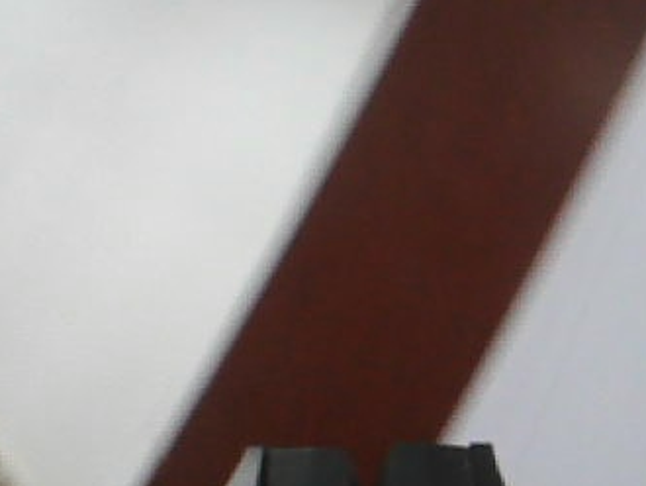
Distance of the surface at <629, 267> relative to the surface at <592, 404> in m? No need to be exact.
=> I get 0.2 metres.
The surface at <588, 334> — depth in m? No need to be exact.
=> Its depth is about 1.3 metres.
What's the depth of the surface at <592, 404> in this frame in m? No need to be exact.
=> Roughly 1.4 metres from the viewpoint.
